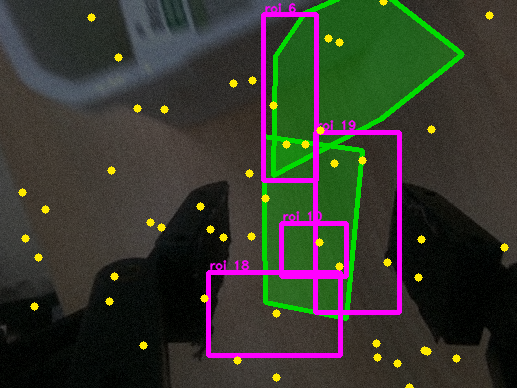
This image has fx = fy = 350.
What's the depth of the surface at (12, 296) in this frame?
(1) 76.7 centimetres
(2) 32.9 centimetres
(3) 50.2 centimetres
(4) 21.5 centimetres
(2) 32.9 centimetres

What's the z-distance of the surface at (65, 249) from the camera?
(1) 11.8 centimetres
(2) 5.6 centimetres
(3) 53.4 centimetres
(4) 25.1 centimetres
(4) 25.1 centimetres

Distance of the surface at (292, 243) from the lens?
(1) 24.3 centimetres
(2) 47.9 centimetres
(1) 24.3 centimetres

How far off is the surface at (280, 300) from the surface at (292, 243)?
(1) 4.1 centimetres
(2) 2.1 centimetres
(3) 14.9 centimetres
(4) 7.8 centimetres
(1) 4.1 centimetres

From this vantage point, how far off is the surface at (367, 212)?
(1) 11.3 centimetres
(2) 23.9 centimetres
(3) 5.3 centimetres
(2) 23.9 centimetres

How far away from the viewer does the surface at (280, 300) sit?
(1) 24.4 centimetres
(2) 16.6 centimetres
(1) 24.4 centimetres

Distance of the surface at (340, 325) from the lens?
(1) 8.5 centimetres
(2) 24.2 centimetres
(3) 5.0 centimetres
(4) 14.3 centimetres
(2) 24.2 centimetres

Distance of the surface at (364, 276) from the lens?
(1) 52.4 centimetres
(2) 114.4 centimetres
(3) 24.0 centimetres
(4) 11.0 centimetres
(3) 24.0 centimetres

